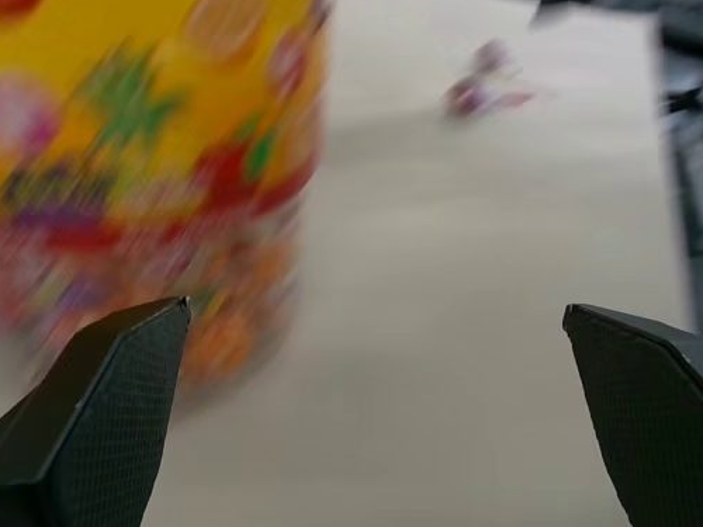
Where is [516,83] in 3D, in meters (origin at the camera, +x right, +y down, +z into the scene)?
(0.135, -0.148, 0.462)

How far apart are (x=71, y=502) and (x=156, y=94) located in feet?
0.284

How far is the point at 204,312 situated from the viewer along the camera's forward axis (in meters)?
0.175

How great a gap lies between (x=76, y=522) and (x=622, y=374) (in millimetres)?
75

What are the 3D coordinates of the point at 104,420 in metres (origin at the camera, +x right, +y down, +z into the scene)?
(-0.029, 0.019, 0.065)

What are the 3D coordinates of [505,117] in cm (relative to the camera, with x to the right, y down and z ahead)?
(11.4, -10.8, 41.6)

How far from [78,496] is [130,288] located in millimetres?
101

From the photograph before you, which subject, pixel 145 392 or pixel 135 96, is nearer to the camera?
pixel 145 392

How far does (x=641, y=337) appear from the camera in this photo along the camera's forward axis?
78mm

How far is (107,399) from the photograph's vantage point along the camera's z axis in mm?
66

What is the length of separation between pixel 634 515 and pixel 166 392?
71mm

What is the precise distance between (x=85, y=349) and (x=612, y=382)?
76 millimetres

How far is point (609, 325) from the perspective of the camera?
87 millimetres

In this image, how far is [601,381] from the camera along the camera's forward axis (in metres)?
0.088

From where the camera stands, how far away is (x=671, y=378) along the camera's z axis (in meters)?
0.071

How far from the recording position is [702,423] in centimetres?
6.5

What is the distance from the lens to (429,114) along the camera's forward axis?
0.406 meters

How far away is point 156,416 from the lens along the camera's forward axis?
0.269 ft

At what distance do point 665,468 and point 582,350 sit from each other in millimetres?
27
